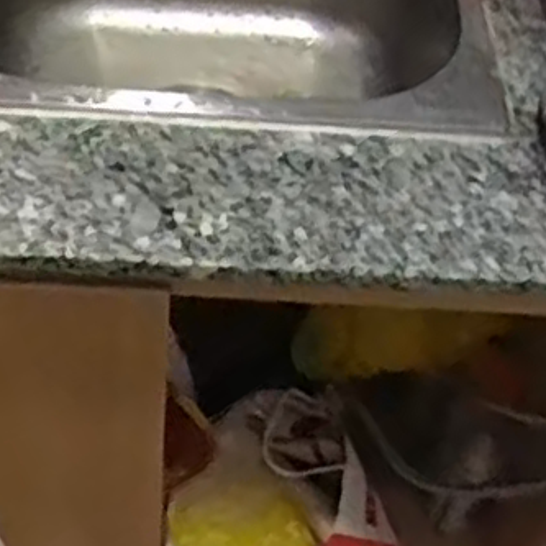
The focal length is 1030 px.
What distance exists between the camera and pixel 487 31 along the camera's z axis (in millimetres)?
766

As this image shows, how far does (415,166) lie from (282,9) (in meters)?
0.378

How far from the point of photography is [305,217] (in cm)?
63.2

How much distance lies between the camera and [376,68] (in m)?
0.972

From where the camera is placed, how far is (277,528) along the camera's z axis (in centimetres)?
104.2

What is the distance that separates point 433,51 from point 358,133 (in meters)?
0.283

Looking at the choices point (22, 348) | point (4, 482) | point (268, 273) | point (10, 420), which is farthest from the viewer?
point (4, 482)

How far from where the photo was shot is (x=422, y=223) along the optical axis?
25.27 inches

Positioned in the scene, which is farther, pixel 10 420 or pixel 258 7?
pixel 258 7

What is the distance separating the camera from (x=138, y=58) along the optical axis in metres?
0.989

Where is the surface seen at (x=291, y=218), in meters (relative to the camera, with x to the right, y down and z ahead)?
(0.011, -0.033, 0.630)

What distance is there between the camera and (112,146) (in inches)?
25.66

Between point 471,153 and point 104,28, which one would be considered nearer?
point 471,153

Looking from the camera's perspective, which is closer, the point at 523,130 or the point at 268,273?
the point at 268,273

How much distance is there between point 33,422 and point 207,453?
0.246 metres

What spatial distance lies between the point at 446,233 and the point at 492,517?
0.698m

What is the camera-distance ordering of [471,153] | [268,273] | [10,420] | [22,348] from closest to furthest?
1. [268,273]
2. [471,153]
3. [22,348]
4. [10,420]

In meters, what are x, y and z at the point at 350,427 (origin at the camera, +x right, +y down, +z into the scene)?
(0.092, 0.184, 1.227)

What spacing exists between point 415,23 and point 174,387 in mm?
425

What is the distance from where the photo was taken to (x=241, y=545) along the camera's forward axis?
1036mm

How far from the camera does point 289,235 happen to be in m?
0.623

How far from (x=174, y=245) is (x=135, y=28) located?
458 millimetres

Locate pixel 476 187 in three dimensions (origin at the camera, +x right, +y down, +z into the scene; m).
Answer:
(0.131, -0.055, 0.665)
